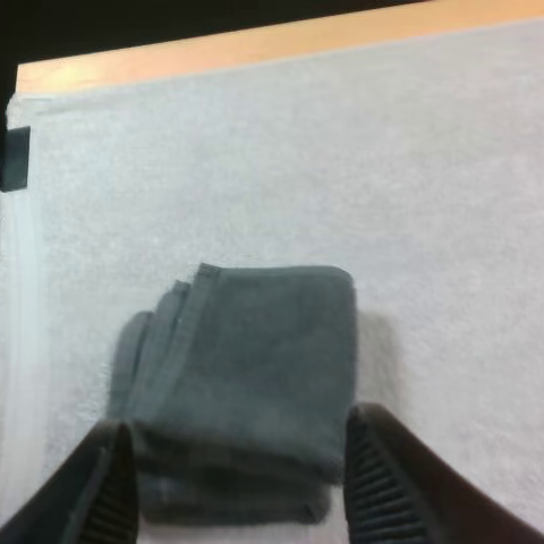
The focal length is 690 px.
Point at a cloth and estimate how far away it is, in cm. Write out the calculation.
Location: (237, 410)
Edges: (111, 394), (353, 396)
Span in pixels = √((353 − 111)² + (396 − 394)²) = 242 px
Real span ≈ 16.9 cm
Depth = focal length × real span ÷ span in pixels = 690 × 16.9 ÷ 242 = 48.2 cm
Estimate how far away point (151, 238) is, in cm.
57.7
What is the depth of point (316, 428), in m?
0.428
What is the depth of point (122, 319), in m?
0.545
